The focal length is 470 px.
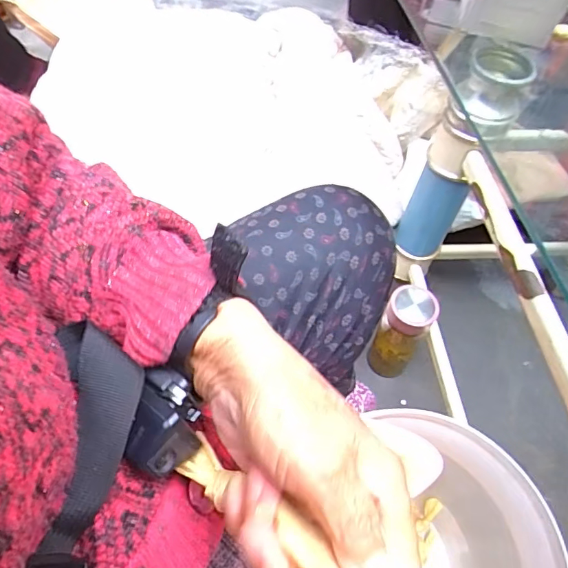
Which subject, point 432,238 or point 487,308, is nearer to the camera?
point 432,238

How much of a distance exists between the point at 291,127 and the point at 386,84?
188mm

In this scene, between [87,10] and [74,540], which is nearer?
[74,540]

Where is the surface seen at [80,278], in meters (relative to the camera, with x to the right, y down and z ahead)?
(-0.103, -0.003, 0.236)

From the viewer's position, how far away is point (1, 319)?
177mm

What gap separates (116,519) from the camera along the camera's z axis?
20.7 centimetres

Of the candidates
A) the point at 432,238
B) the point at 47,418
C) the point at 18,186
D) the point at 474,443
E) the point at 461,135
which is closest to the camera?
the point at 47,418

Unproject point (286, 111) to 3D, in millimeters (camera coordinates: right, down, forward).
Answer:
(5, -330, 889)

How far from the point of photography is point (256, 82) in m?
0.915

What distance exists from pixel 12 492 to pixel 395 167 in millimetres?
809

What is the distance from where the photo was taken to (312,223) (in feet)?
1.209

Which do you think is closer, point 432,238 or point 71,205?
point 71,205

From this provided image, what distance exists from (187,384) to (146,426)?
28mm

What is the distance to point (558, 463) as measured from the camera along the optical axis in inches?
28.19

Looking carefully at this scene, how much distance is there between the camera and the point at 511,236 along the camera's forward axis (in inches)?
23.99

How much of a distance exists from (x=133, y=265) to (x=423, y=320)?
0.505 metres

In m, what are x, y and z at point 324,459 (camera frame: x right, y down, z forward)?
(0.016, 0.068, 0.182)

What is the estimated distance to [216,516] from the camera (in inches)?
10.41

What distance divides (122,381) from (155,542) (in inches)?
3.04

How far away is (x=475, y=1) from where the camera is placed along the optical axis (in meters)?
0.519

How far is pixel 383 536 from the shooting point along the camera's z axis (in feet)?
0.621

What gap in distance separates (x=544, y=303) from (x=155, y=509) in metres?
0.403

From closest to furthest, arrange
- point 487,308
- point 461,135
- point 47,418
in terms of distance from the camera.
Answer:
point 47,418
point 461,135
point 487,308
